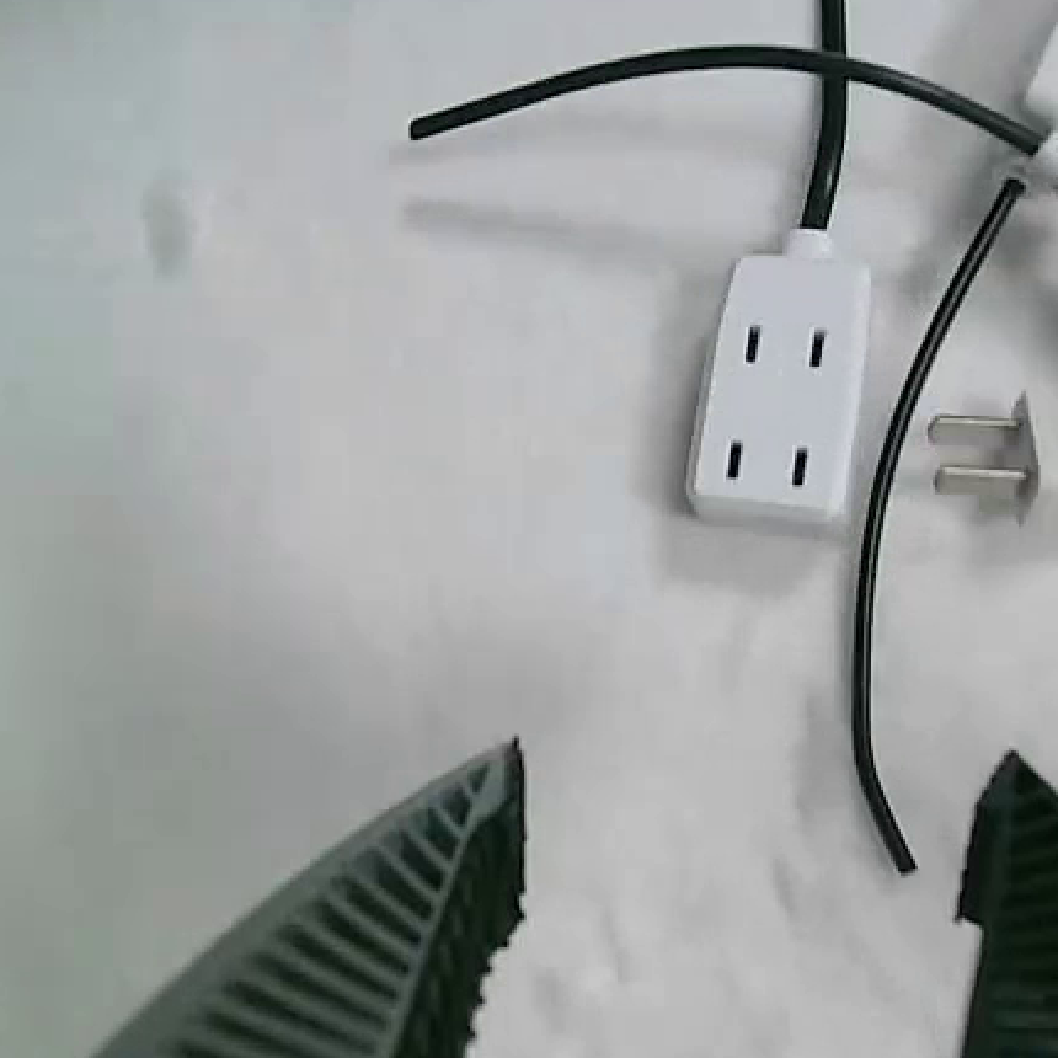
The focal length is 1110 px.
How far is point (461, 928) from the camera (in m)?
0.102
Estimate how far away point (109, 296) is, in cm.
26.5
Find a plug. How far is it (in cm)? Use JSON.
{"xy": [786, 375], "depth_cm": 20.2}
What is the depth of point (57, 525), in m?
0.260
